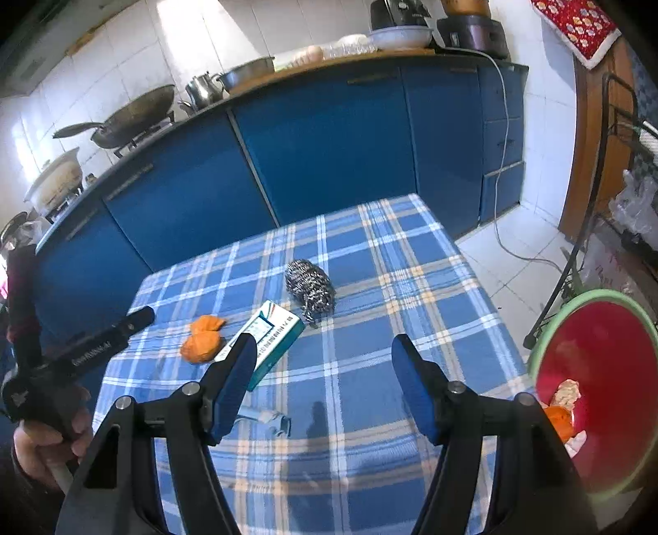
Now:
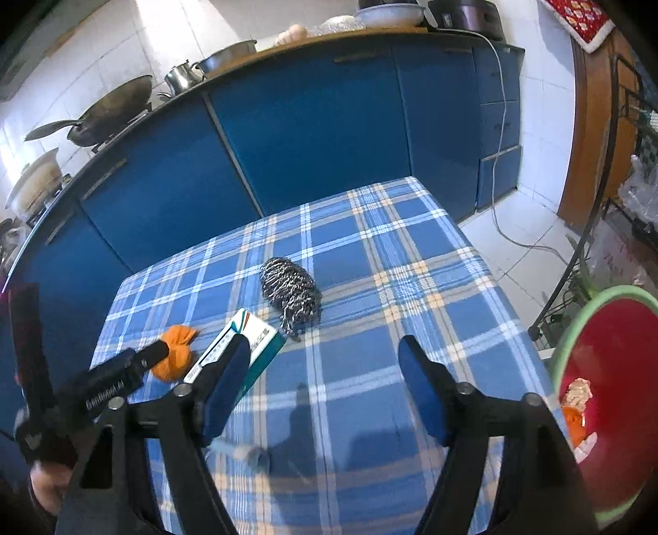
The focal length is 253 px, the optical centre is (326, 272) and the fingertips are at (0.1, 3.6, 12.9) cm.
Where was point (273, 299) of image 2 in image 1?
[296, 292]
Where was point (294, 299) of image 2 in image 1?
[314, 292]
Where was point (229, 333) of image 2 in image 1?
[257, 320]
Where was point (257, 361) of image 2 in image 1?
[281, 344]
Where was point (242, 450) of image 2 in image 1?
[265, 416]
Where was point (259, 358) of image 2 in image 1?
[282, 340]
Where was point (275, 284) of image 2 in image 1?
[298, 280]
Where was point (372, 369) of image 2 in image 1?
[377, 349]
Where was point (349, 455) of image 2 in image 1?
[357, 418]
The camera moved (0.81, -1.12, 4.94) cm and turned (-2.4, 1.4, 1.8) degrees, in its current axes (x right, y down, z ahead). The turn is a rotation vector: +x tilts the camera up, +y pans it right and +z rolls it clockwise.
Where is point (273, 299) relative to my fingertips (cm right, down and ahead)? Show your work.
Same point in image 1: (296, 292)
Lens distortion: too large to triangulate
Depth ≈ 20.3 cm
Right of the camera = (x - centre x) × depth / focal length = (273 - 326) × 20.3 / 253 = -4.3 cm
Down from the camera = (y - centre y) × depth / focal length = (299 - 272) × 20.3 / 253 = 2.2 cm
Offset = (right, down, depth) - fingertips = (-4.3, 2.2, 20.3) - (0.1, 3.6, 12.9) = (-4.4, -1.4, 7.4) cm
Would closing now pinch that exact spot? no
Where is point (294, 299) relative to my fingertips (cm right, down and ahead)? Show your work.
Same point in image 1: (314, 292)
Lens distortion: small
With the camera's turn undone = (314, 292) rotated by (2.4, -1.4, -1.8) degrees = (308, 282)
Disparity in y = 282 - 299 = -17 px
Pixels from centre = 282 - 272 = 10 px
Depth = (focal length × move down - pixels from centre × move ahead) / disparity = (253 × (-1.12) - 10 × 4.94) / (-17) = (-283.36 - 49.4) / (-17) = -332.76 / (-17) = 19.6 cm
Right of the camera = (x - centre x) × depth / focal length = (294 - 326) × 19.6 / 253 = -2.5 cm
Down from the camera = (y - centre y) × depth / focal length = (299 - 272) × 19.6 / 253 = 2.1 cm
Offset = (right, down, depth) - fingertips = (-2.5, 2.1, 19.6) - (0.1, 3.6, 12.9) = (-2.6, -1.5, 6.7) cm
Would closing now pinch that exact spot? no
